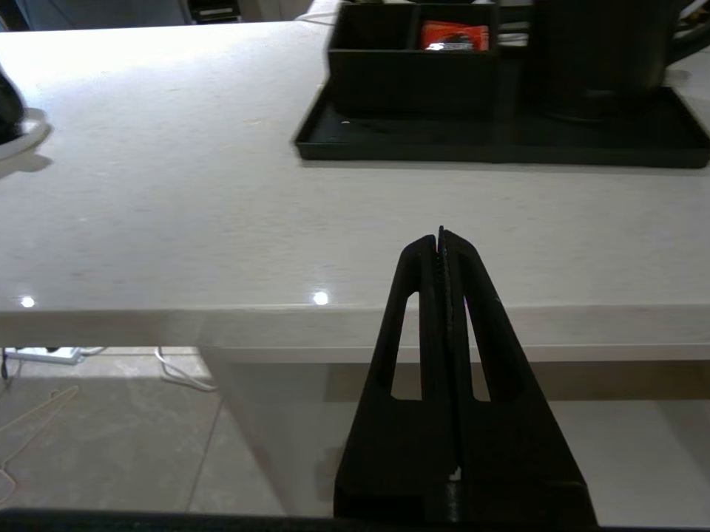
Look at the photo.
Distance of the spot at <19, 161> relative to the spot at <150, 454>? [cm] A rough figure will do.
90 cm

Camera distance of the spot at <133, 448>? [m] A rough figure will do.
1.20 m

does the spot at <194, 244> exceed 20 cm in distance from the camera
Yes

